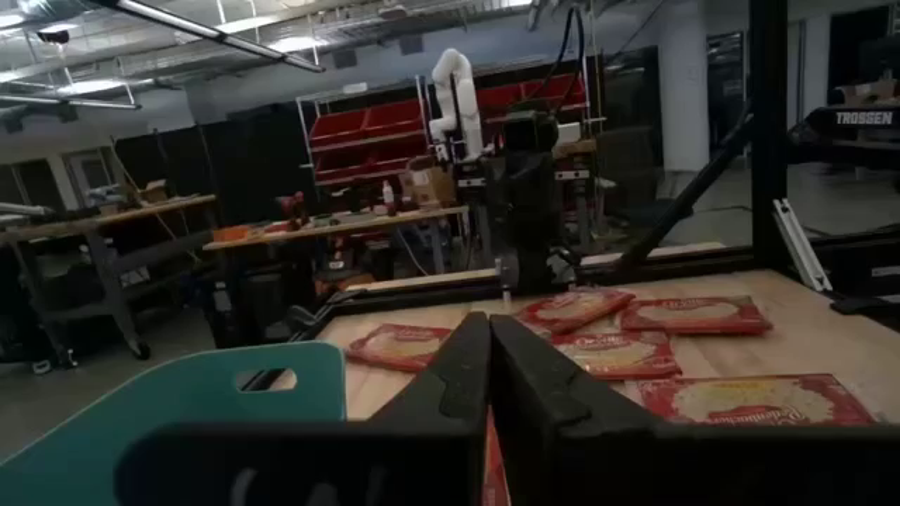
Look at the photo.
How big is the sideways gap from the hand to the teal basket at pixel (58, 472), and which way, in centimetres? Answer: Something like 28.3 centimetres left.
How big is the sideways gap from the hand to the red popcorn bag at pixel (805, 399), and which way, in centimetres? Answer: Something like 30.3 centimetres right.
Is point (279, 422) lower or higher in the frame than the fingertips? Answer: In the frame, point (279, 422) appears lower than the fingertips.
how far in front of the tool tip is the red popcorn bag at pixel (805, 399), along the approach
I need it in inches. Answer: Approx. 9.4 inches.
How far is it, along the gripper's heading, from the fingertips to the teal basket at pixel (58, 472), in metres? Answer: Roughly 0.144 metres.
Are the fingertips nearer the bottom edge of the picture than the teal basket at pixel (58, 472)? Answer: No.
